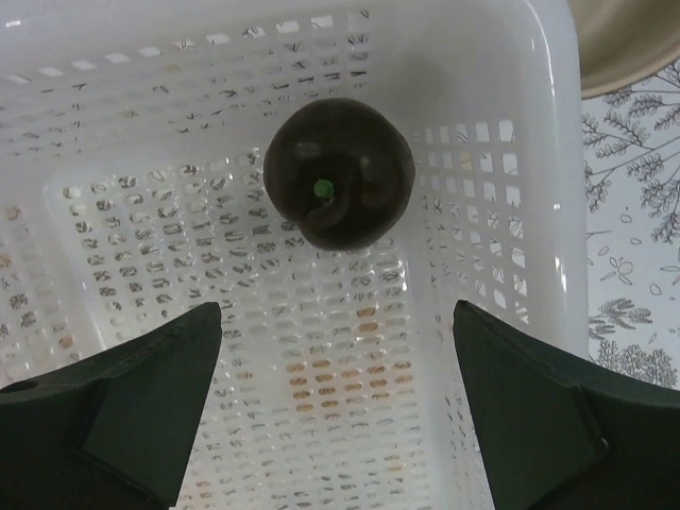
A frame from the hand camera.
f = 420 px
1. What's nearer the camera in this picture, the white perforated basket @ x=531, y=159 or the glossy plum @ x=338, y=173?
the white perforated basket
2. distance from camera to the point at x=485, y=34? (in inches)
4.5 in
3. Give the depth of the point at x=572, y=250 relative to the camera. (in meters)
0.124 m
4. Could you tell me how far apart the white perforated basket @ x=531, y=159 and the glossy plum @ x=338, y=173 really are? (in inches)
2.6 in
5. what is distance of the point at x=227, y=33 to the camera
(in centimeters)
11.8 cm
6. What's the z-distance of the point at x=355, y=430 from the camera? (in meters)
0.264 m
